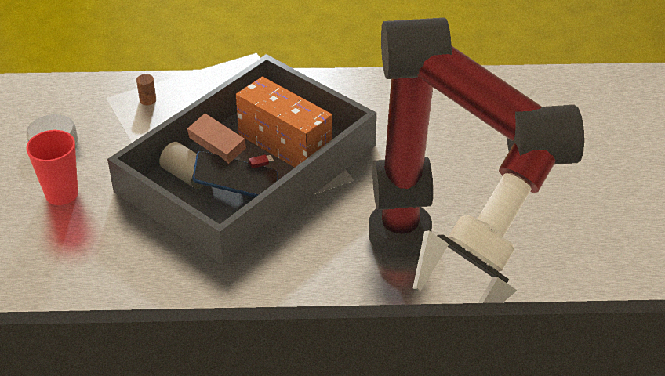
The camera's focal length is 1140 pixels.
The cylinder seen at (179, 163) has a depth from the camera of 6.2 feet.
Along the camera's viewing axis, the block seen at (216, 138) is 6.2 feet out.
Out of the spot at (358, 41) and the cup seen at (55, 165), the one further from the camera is the spot at (358, 41).
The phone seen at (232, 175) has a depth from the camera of 6.2 feet.
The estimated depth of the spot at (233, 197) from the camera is 6.3 feet.
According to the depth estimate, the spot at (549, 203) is 6.2 feet from the camera.
